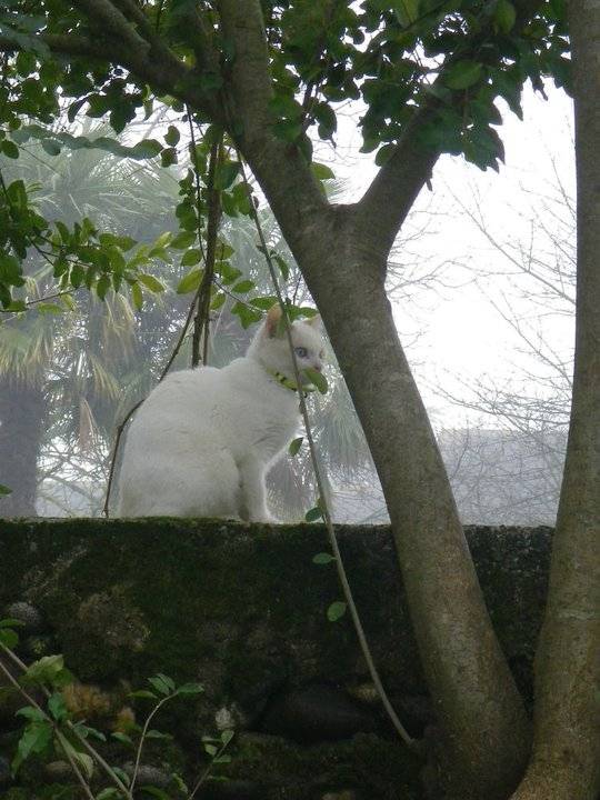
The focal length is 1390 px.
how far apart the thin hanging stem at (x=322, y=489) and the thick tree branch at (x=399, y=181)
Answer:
49cm
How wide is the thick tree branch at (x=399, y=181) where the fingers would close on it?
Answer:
7cm
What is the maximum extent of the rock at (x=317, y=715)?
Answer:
16cm
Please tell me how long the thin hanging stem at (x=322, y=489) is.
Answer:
87cm
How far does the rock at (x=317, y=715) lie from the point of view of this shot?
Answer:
205cm
